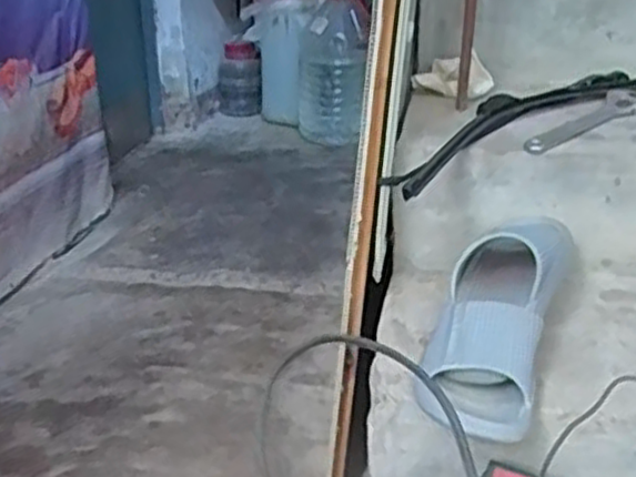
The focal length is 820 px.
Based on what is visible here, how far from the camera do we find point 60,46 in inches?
73.99

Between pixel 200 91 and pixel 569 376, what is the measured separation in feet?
7.09

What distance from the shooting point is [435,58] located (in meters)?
1.13

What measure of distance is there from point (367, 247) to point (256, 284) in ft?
2.82

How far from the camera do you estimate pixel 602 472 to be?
76.1 centimetres

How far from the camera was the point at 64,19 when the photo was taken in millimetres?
1888

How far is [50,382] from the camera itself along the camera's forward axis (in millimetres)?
1481

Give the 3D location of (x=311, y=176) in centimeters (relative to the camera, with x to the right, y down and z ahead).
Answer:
(-2.0, -18.2, 240.7)

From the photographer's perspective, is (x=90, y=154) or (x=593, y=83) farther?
(x=90, y=154)

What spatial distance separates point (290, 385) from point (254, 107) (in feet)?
5.31

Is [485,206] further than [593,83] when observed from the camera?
No

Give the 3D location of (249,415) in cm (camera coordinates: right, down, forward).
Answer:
(-11.6, 29.8, 137.0)

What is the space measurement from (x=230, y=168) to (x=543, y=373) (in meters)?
1.74

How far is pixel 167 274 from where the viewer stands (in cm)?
183.9

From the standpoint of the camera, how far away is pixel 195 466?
126.2 cm

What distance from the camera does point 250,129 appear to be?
9.140ft

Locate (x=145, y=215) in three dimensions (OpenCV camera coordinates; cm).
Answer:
(-46.2, -6.1, 217.8)

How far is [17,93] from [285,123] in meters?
1.11

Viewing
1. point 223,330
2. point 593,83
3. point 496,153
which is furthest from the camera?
point 223,330

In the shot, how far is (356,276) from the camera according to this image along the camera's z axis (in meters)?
0.98

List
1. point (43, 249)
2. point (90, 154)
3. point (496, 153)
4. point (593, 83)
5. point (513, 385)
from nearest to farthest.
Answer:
point (513, 385) → point (496, 153) → point (593, 83) → point (43, 249) → point (90, 154)

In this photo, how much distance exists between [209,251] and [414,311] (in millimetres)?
1054
